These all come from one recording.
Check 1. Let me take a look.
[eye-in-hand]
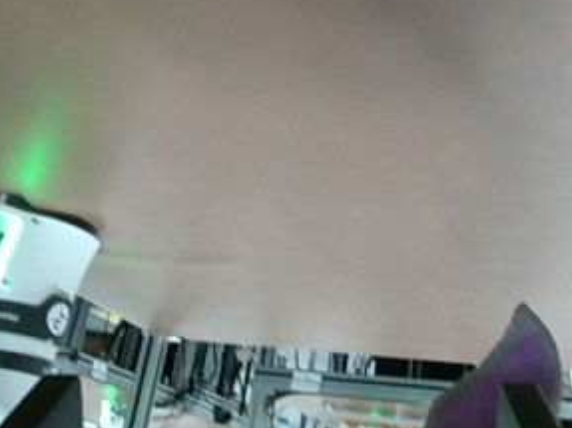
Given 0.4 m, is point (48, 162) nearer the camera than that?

no

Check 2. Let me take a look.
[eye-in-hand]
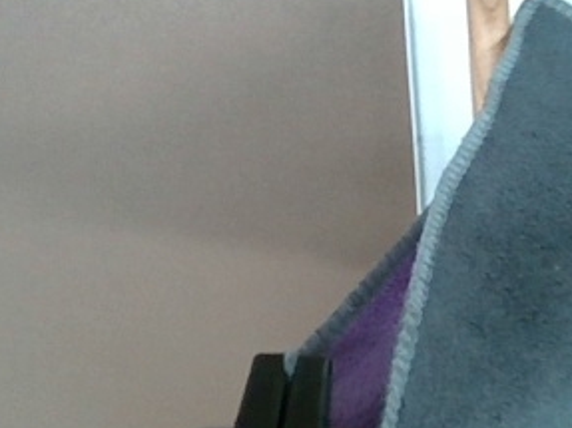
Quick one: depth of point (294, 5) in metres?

0.390 m

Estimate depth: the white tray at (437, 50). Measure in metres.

0.378 m

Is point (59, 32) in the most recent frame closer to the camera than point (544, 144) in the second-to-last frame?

yes

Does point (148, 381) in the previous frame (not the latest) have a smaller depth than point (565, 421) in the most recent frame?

no

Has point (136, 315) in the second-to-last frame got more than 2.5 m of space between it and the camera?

no

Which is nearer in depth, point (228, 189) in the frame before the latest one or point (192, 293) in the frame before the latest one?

point (228, 189) in the frame before the latest one

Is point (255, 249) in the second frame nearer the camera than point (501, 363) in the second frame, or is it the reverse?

point (501, 363) in the second frame

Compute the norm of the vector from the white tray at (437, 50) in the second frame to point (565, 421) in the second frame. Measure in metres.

0.221 m

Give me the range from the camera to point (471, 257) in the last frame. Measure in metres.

0.192 m

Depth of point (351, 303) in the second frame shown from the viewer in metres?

0.186 m

